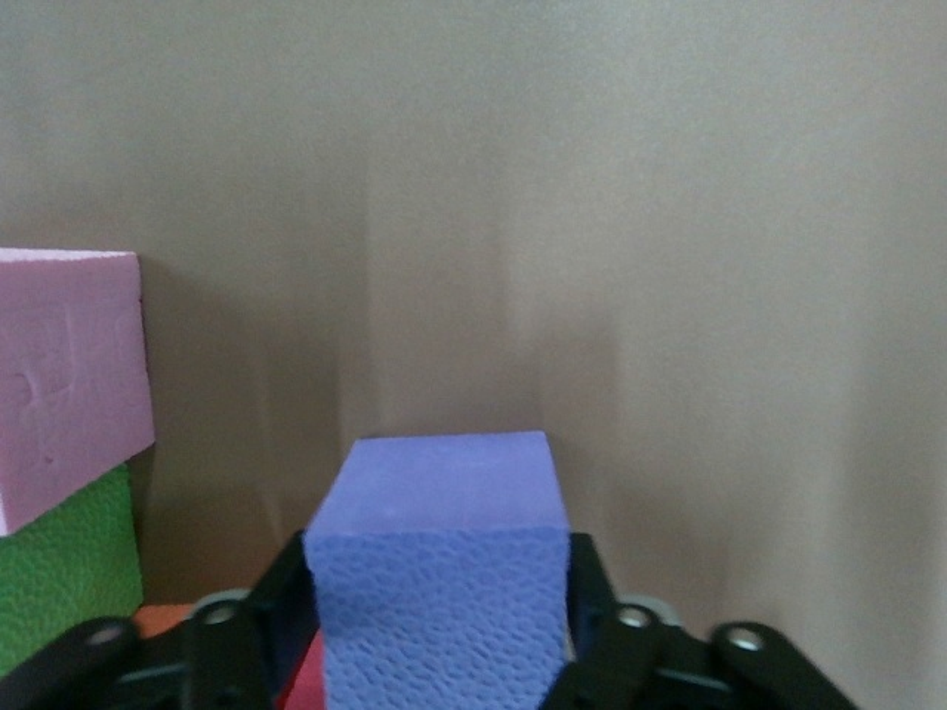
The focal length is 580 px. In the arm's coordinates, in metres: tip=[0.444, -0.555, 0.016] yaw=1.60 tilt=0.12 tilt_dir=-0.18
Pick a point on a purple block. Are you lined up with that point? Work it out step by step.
Purple block: at (438, 585)
Where the gripper would land: (442, 577)
Error right in the image ≈ 0.003 m
Error up in the image ≈ 0.021 m
Image right, in the arm's axes = (cos(yaw), sin(yaw)) = (cos(1.60), sin(1.60)) = (-0.029, 1.000)
Image up, in the arm's axes = (-sin(yaw), cos(yaw)) = (-1.000, -0.029)
Move = error right × image right + error up × image up = 0.003 × (-0.029, 1.000) + 0.021 × (-1.000, -0.029) = (-0.021, 0.002) m
New position = tip + move = (0.444, -0.555) + (-0.021, 0.002) = (0.423, -0.553) m
Length of the move = √((-0.021)² + 0.002²) = 0.021 m
Lined up (within 0.02 m)? 0.021 ≥ 0.02, so no
